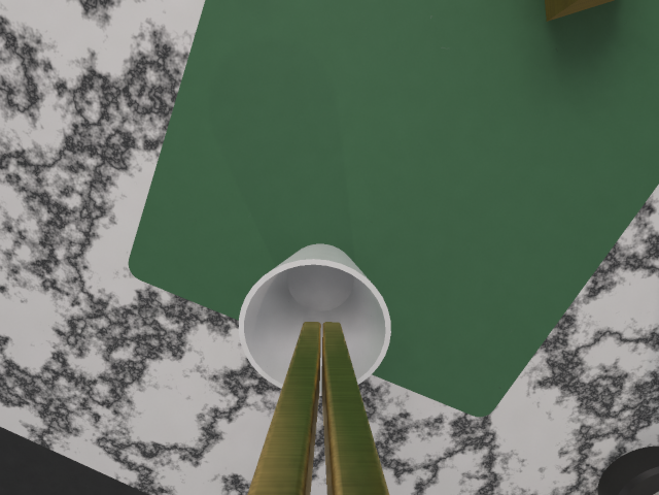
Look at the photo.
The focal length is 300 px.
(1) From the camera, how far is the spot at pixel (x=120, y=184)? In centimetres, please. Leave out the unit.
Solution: 22.8
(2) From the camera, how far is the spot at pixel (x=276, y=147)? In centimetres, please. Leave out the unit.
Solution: 21.9
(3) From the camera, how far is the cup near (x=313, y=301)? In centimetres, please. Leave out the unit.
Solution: 24.6
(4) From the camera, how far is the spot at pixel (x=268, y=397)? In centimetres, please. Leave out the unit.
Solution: 27.6
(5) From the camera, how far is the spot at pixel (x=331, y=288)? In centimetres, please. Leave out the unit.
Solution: 24.2
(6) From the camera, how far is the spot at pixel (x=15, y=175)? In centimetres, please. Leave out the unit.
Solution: 22.7
